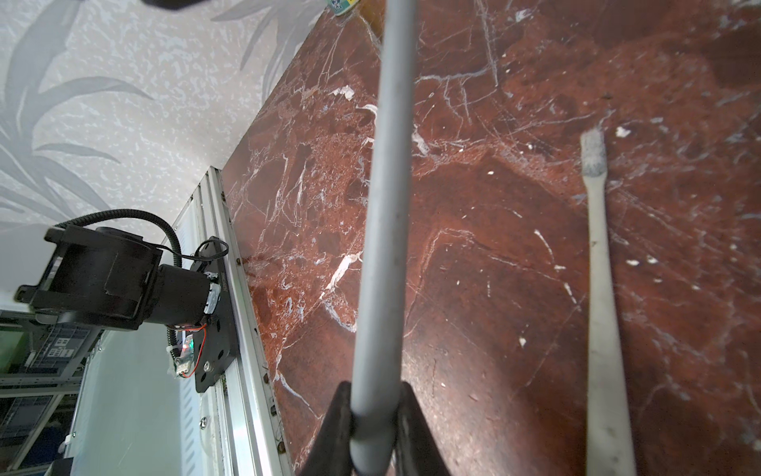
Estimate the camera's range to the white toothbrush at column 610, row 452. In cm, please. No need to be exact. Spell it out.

Ten centimetres

